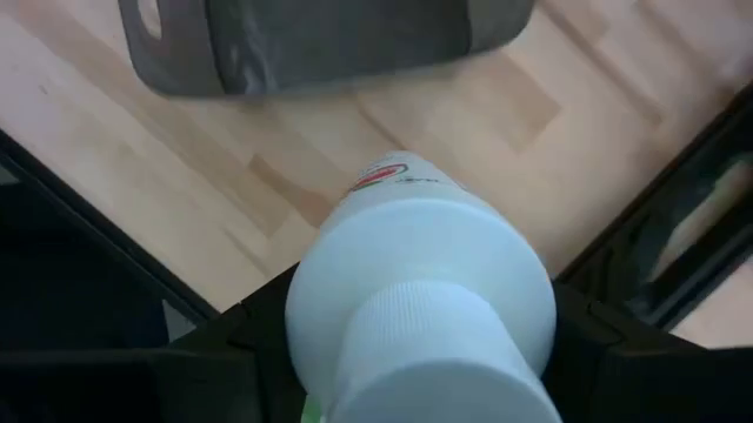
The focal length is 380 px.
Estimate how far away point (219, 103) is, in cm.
26.6
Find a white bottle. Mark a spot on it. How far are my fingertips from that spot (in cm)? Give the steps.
Where the fingertips would meet: at (413, 276), depth ≈ 10.9 cm
White bottle: at (421, 311), depth ≈ 6.3 cm
Forward = object depth - fingertip depth = 6.3 - 10.9 = -4.6 cm
Right of the fingertips ≈ -0.3 cm
Down from the fingertips ≈ -0.2 cm
Distance = sqrt(forward^2 + right^2 + down^2) = sqrt((-4.6)^2 + (-0.3)^2 + (-0.2)^2) = 4.6 cm
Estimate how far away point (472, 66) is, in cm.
25.9
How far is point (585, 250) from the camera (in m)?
0.27
